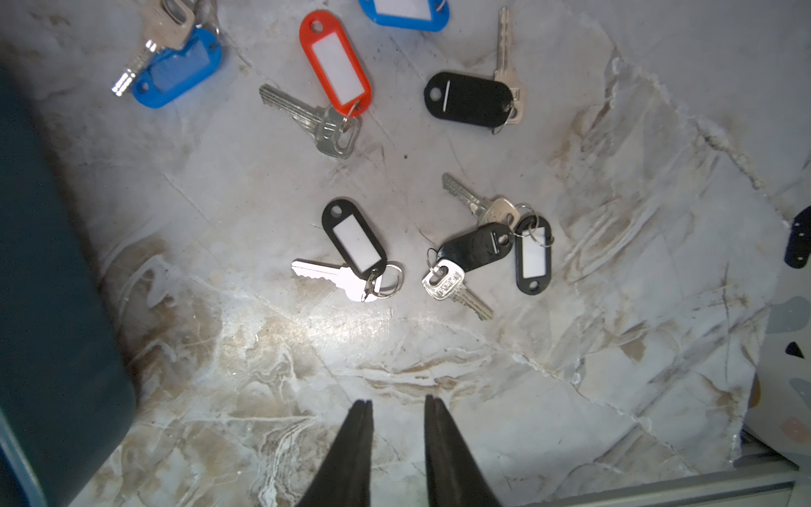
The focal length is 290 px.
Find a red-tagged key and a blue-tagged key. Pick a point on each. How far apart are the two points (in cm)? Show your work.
Red-tagged key: pixel (325, 43), depth: about 14.2 cm
Blue-tagged key: pixel (175, 71), depth: about 13.7 cm
Offset in the image plane: about 7.3 cm
Depth offset = 14.2 - 13.7 = 0.5 cm
Distance = sqrt(offset in the image plane^2 + depth offset^2) = sqrt(7.3^2 + 0.5^2) = 7.3 cm
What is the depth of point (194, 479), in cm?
19.3
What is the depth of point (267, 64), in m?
0.144
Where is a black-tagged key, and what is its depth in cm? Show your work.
Pixel: (466, 99)
Edges: (424, 91), (511, 107)
Span in pixels = sqrt((511 - 424)^2 + (107 - 91)^2) = 88 px
True span: about 4.8 cm
Distance from the camera = focal length * true span / span in pixels = 290 * 4.8 / 88 = 15.8 cm
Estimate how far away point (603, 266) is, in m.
0.188
